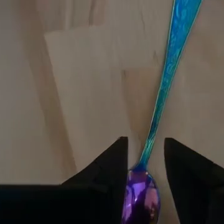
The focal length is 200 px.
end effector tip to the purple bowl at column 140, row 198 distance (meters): 0.053
